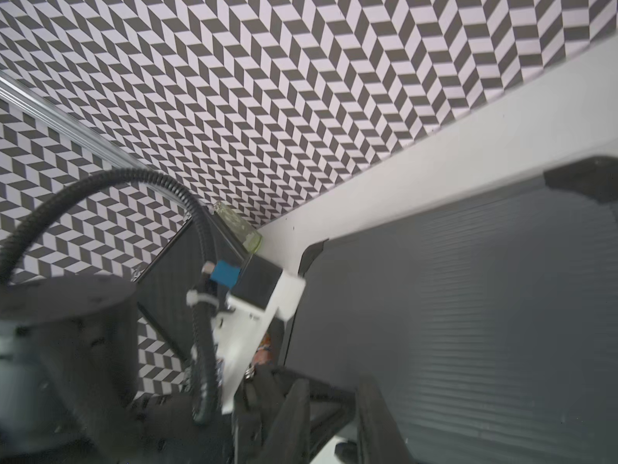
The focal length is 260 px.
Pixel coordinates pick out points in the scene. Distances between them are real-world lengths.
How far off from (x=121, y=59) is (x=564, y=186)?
26.54 inches

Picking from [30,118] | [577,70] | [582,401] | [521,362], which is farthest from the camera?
[30,118]

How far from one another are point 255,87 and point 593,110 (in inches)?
18.99

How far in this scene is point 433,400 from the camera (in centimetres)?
22.8

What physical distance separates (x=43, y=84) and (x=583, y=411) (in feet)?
3.010

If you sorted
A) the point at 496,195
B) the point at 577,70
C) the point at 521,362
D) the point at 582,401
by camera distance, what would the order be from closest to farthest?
the point at 582,401, the point at 521,362, the point at 496,195, the point at 577,70

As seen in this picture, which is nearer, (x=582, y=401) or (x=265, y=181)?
(x=582, y=401)

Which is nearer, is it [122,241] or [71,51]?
[71,51]

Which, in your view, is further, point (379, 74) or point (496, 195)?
point (379, 74)

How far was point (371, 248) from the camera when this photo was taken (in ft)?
1.227

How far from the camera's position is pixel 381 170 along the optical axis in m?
0.496

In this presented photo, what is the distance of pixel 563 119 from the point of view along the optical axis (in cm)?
34.5

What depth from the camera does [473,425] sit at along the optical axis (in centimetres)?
20.5

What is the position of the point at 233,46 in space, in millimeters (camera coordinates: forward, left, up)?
(426, 124, 283)

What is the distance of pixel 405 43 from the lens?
1.303 ft

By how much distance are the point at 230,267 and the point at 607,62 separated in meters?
0.522

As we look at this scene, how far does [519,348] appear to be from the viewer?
0.703ft

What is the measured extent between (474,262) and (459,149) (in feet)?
0.725

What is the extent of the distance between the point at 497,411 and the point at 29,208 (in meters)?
0.845

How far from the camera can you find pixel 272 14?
38.7 cm

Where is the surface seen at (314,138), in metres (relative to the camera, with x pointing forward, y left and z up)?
(0.533, -0.011, 0.177)

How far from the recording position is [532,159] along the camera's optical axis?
344 millimetres

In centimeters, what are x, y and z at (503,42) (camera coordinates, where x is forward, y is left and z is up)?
(38.3, -27.7, 25.2)
